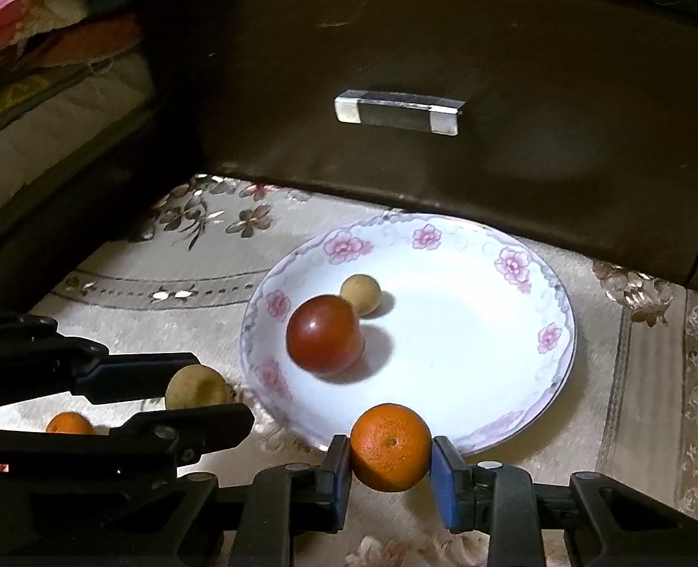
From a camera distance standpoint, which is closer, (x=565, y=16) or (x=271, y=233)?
(x=565, y=16)

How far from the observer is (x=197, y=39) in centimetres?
34.1

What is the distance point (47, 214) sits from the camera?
34.4cm

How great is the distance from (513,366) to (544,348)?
0.019 m

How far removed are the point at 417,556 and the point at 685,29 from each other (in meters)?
0.302

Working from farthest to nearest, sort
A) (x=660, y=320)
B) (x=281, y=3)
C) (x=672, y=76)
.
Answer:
(x=281, y=3), (x=660, y=320), (x=672, y=76)

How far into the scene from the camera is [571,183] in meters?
0.265

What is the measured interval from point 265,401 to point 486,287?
15.0cm

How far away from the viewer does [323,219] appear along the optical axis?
1.175 ft

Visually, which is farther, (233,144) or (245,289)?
(233,144)

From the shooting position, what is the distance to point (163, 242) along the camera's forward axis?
0.374 m

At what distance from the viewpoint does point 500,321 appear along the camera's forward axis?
24.9cm

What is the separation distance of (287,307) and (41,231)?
0.263 m

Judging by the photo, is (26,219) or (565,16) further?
(26,219)

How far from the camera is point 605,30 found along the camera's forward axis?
0.635 feet

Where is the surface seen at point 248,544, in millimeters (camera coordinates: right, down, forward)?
(-16, 40, 60)

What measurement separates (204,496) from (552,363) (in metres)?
0.180

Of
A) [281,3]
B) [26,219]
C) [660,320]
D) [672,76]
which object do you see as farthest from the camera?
[26,219]

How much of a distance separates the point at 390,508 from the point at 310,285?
0.481 feet

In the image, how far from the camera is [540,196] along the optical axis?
28.3 centimetres

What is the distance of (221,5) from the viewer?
0.306m

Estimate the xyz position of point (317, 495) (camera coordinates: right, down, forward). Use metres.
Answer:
(-0.008, 0.049, 0.096)

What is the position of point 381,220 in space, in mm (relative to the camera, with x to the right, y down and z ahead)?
(21, -42, 301)
